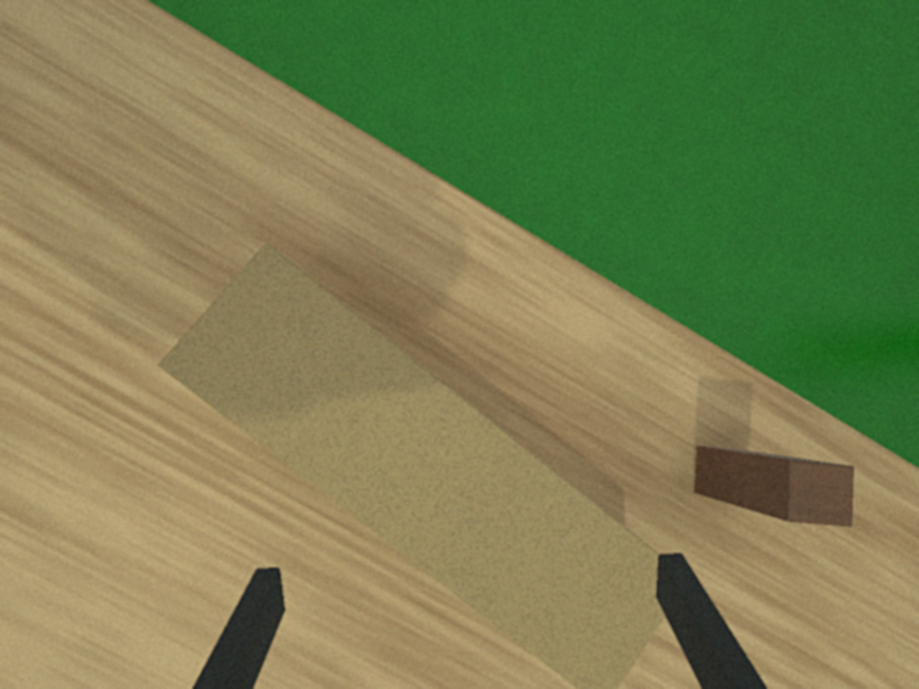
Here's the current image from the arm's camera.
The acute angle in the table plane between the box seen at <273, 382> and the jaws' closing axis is 40°.
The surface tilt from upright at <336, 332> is 90°.
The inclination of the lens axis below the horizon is 81°.
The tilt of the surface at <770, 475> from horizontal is 90°.
